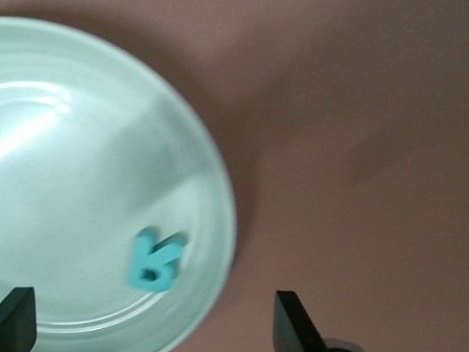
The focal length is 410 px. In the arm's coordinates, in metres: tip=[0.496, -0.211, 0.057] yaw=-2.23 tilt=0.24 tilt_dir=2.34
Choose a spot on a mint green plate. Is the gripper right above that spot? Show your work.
Mint green plate: at (15, 147)
Where the gripper would land: (165, 244)
Error right in the picture ≈ -0.076 m
Error up in the picture ≈ 0.052 m
Picture right, in the arm's axes = (cos(yaw), sin(yaw)) = (cos(-2.23), sin(-2.23)) = (-0.612, -0.790)
Picture up, in the arm's axes = (-sin(yaw), cos(yaw)) = (0.790, -0.612)
Move = error right * picture right + error up * picture up = -0.076 * (-0.612, -0.790) + 0.052 * (0.790, -0.612) = (0.088, 0.028) m
Target = tip + move = (0.496, -0.211) + (0.088, 0.028) = (0.584, -0.183) m
Distance to move = sqrt(0.088^2 + 0.028^2) = 0.092 m
Lined up (within 0.02 m)? 0.092 >= 0.02, so no
